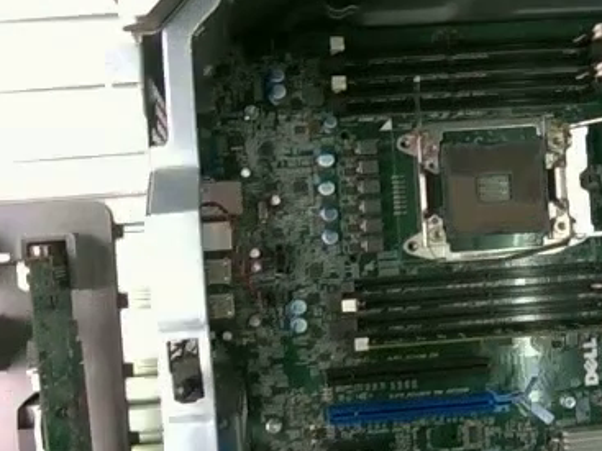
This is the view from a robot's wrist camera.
- Depth reading at pixel (514,20)? Round it. Spell it out.
- Thirty-seven centimetres.
- Depth to pixel (568,430), please. Round it. Spell it out.
- Thirty-five centimetres.
- distance from camera to pixel (232,9)? Round it. Spell it out.
- Thirty-two centimetres.
- Check if pixel (463,266) is closer to camera than pixel (199,225). Answer yes or no.
- No.
- Tell me if pixel (378,368) is beyond 24 centimetres from the camera. Answer yes or no.
- Yes.
- Determine whether pixel (479,371) is located at a distance greater than 10 centimetres from the camera. Answer yes or no.
- Yes.
